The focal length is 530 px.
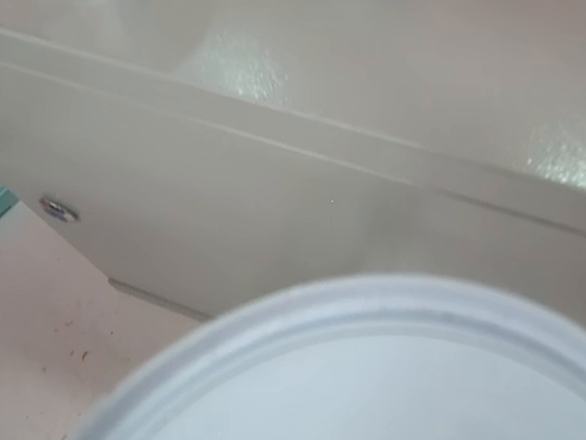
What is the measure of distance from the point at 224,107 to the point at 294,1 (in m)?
0.045

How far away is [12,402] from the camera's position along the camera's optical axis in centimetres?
51.9

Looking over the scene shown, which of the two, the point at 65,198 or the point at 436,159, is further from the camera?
the point at 65,198

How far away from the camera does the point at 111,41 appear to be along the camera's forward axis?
0.611 feet

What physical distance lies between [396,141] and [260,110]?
0.146ft

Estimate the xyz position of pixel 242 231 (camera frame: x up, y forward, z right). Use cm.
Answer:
(-0.4, 27.6, -2.3)

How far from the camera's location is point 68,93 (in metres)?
0.217

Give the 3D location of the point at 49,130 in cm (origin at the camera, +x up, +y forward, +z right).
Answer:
(4.1, 26.2, -11.0)

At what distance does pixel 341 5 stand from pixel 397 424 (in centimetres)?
13.0

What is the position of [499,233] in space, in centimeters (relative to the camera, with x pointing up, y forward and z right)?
(-0.4, 17.1, 7.0)

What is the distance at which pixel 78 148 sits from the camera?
26.8cm

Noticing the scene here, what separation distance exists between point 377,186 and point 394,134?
0.030 metres

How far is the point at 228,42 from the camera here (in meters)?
0.178

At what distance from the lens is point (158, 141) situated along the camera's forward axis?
0.221 meters

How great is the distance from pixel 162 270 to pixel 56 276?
7.74 inches

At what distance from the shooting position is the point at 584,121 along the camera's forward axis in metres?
0.142

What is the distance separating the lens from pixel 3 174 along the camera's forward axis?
1.206 ft

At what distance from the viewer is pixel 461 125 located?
14.9cm

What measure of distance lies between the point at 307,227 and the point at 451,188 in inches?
3.50
